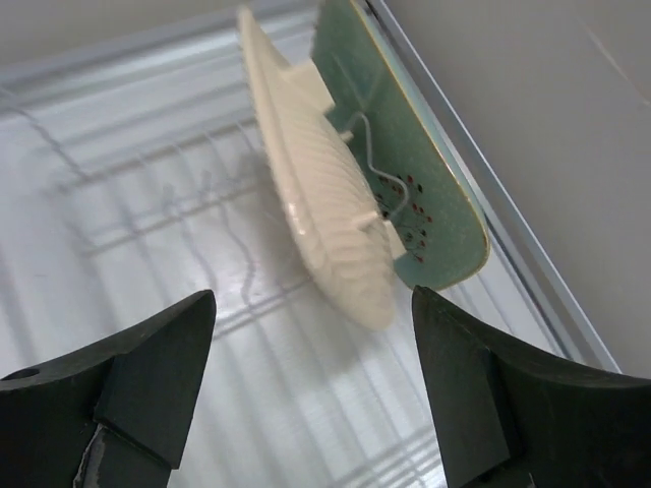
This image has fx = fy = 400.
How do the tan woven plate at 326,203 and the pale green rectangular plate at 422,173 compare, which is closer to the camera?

tan woven plate

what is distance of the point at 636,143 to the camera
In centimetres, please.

29.2

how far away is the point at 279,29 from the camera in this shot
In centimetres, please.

45.4

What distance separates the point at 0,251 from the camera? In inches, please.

13.3

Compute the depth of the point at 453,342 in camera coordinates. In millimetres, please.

103

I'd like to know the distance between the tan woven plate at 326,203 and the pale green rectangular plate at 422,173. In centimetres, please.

7.2

